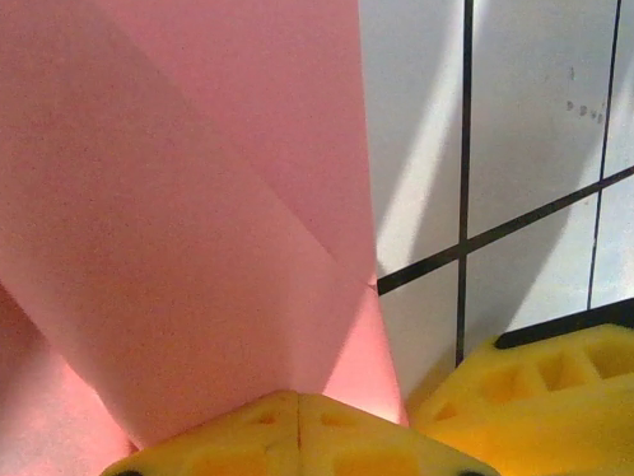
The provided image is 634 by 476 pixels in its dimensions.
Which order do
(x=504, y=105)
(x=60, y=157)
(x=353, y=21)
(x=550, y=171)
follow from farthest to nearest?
1. (x=550, y=171)
2. (x=504, y=105)
3. (x=353, y=21)
4. (x=60, y=157)

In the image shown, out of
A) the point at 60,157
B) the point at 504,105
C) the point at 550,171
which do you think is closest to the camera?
the point at 60,157

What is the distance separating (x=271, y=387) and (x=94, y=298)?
0.120ft

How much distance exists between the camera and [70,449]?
0.066 metres

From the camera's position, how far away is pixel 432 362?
0.129 metres

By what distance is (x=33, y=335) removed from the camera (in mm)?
60

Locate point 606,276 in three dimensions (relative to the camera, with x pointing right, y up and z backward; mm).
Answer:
(123, -17, -222)

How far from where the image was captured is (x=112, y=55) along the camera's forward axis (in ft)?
0.196

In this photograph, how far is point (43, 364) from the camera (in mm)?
61

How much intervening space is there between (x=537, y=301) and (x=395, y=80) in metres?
0.105

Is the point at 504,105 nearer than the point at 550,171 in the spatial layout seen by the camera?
Yes

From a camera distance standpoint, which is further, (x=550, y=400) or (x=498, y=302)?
(x=498, y=302)

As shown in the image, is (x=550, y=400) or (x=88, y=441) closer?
(x=88, y=441)

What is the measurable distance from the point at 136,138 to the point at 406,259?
0.068 meters

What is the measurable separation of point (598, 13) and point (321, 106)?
0.132 metres

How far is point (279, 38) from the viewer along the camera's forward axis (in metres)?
0.079

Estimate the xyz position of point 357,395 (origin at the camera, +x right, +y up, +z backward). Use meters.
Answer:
(0.008, -0.033, -0.105)

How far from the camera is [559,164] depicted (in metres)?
0.166

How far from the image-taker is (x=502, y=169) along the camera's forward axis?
0.456ft

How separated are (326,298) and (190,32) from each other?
0.051m

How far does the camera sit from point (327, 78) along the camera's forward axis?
0.287 feet

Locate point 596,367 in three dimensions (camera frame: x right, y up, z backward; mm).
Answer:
(64, -29, -118)

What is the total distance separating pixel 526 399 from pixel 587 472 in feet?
0.066
